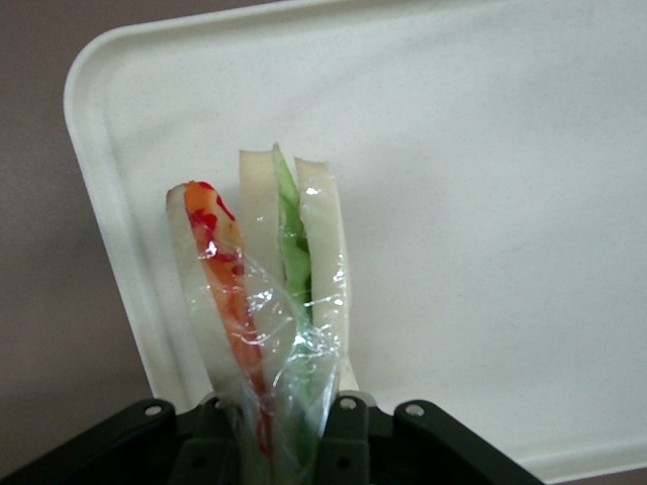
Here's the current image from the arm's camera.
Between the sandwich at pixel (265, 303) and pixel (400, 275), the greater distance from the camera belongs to pixel (400, 275).
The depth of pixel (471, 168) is 18.8 cm.
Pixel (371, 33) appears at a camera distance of 17.0 cm.
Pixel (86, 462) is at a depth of 9.2 cm.
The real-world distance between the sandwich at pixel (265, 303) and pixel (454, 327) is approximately 13.3 cm.
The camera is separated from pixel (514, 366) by 21.7 cm.
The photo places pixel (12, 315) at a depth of 19.4 cm.
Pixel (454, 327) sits 20.9 cm from the camera.
